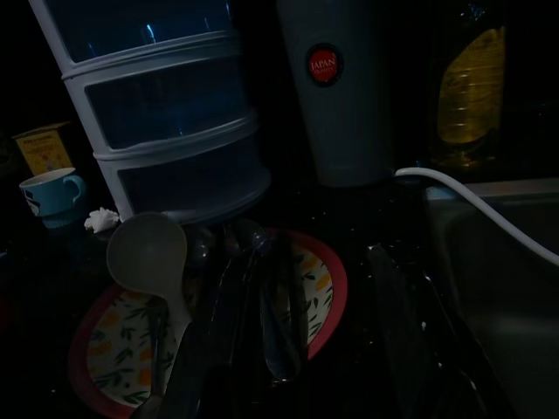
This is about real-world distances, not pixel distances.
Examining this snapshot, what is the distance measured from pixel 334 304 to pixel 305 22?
0.294 m

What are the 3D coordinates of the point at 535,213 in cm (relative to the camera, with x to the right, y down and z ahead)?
(29.2, 0.7, 41.2)

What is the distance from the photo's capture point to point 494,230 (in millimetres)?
413

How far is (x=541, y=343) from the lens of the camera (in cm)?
43.4

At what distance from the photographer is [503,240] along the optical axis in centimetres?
41.5

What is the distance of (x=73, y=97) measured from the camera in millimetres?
408

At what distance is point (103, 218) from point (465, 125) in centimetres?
51.3

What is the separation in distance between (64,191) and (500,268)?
62.6cm

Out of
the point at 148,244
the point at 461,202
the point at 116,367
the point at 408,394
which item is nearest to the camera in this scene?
the point at 408,394

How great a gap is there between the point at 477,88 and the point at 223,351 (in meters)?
0.468

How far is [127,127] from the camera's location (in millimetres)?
422

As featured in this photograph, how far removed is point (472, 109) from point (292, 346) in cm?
38.2

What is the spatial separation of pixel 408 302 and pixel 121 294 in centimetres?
30.3

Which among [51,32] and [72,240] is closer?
[51,32]

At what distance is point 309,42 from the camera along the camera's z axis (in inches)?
15.12

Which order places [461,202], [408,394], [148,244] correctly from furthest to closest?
[461,202] > [148,244] > [408,394]

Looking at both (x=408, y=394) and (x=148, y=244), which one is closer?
(x=408, y=394)

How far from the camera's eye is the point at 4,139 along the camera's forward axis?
592 millimetres

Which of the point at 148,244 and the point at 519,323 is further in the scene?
the point at 519,323

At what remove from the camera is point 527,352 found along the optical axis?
1.416 ft

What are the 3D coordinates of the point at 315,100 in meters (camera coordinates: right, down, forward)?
(0.037, -0.124, 0.414)

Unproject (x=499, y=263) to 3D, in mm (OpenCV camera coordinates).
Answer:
(258, 67, 427)

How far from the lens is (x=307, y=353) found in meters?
0.215
